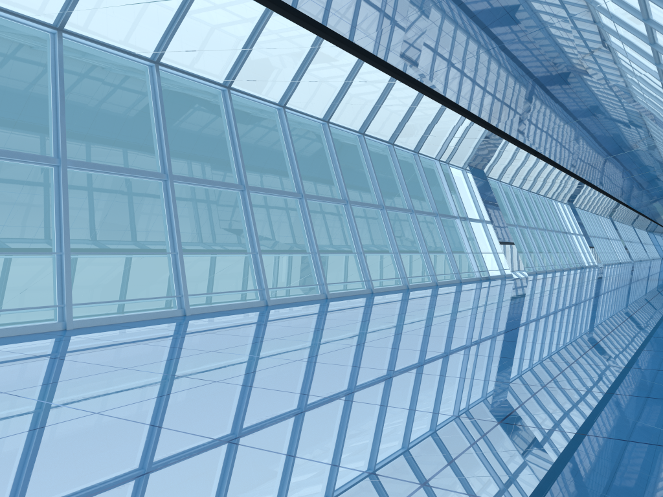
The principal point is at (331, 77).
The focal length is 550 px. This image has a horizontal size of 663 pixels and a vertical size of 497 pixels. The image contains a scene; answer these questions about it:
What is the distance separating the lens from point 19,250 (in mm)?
53454

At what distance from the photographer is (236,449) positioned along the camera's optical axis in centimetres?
250

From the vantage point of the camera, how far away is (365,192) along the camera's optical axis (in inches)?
1569

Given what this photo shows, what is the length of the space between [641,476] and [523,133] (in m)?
11.6

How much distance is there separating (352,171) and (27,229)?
1371 inches

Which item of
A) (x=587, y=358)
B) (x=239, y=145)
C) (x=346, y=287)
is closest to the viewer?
(x=587, y=358)

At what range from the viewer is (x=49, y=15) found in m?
8.16

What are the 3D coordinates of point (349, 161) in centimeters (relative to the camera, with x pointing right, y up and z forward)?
(142, -646, 4230)

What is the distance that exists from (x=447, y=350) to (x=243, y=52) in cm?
525

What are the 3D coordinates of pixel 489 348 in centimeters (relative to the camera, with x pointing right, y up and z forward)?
(148, -254, 513)

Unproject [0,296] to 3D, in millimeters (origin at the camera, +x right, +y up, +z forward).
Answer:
(-31528, -20854, 52186)

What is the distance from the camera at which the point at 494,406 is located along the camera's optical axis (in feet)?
10.3

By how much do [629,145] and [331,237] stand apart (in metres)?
26.6

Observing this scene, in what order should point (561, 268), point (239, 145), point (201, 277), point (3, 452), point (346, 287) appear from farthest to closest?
point (201, 277) → point (346, 287) → point (561, 268) → point (239, 145) → point (3, 452)

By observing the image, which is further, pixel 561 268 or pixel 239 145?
pixel 561 268

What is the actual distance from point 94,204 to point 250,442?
56846 millimetres

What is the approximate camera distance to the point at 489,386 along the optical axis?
12.0ft

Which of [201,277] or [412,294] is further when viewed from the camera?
[201,277]

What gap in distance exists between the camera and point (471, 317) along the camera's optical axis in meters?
7.76

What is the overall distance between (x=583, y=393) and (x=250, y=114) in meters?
47.4

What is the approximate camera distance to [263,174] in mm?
46399

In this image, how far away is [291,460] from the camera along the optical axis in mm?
2353

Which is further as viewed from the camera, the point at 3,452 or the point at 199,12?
the point at 199,12
